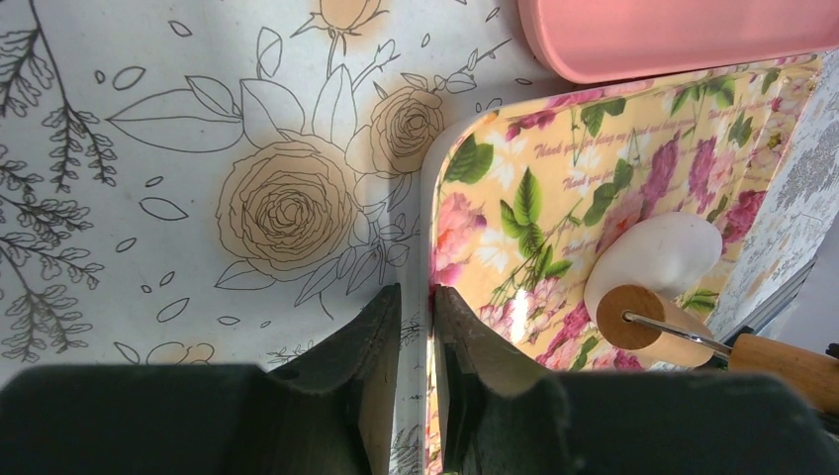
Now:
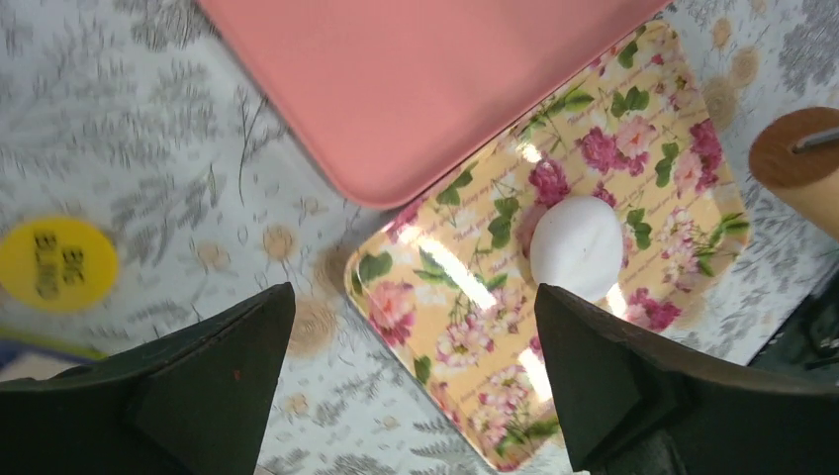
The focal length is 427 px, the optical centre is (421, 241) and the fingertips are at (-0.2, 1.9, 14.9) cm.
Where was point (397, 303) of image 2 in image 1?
[454, 241]
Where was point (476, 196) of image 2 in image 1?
[611, 138]
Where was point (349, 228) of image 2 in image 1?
[470, 66]
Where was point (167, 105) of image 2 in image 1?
out of view
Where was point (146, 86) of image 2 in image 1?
out of view
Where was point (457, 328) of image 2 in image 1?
[491, 312]
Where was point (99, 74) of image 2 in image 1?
out of view
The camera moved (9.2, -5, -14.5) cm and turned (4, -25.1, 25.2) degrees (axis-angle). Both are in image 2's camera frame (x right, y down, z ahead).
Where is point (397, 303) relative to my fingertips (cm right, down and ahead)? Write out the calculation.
Same point in image 1: (454, 241)
Lens distortion: small
Corrected for the turn = (454, 241) rotated by (-4, 25.1, -25.2) degrees = (659, 211)
Parallax in x = 659 - 397 = 262 px
Pixels from centre = 659 - 421 = 238 px
Depth = (focal length × move right - pixels from centre × move ahead) / parallax = (427 × 9.2 - 238 × (-14.5)) / 262 = (3928.4 - (-3451)) / 262 = 7379.4 / 262 = 28.2 cm
Right of the camera = (x - centre x) × depth / focal length = (397 - 421) × 28.2 / 427 = -1.6 cm
Down from the camera = (y - centre y) × depth / focal length = (303 - 241) × 28.2 / 427 = 4.1 cm
From the fingertips = (right, down, depth) - fingertips = (-1.6, 4.1, 28.2) - (-0.2, 1.9, 14.9) = (-1.4, 2.2, 13.3) cm
Is that point where the fingertips would close? no
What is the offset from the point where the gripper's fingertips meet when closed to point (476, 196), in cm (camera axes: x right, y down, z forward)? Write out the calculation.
Same point in image 1: (611, 138)
Lens distortion: small
Corrected for the turn = (611, 138) rotated by (-4, 25.1, -25.2) degrees = (806, -2)
Parallax in x = 806 - 476 = 330 px
Pixels from centre = 806 - 421 = 385 px
Depth = (focal length × move right - pixels from centre × move ahead) / parallax = (427 × 9.2 - 385 × (-14.5)) / 330 = (3928.4 - (-5582.5)) / 330 = 9510.9 / 330 = 28.8 cm
Right of the camera = (x - centre x) × depth / focal length = (476 - 421) × 28.8 / 427 = 3.7 cm
Down from the camera = (y - centre y) × depth / focal length = (196 - 241) × 28.8 / 427 = -3.0 cm
From the fingertips = (right, down, depth) - fingertips = (3.7, -3.0, 28.8) - (-0.2, 1.9, 14.9) = (3.9, -4.9, 13.9) cm
Is that point where the fingertips would close? no
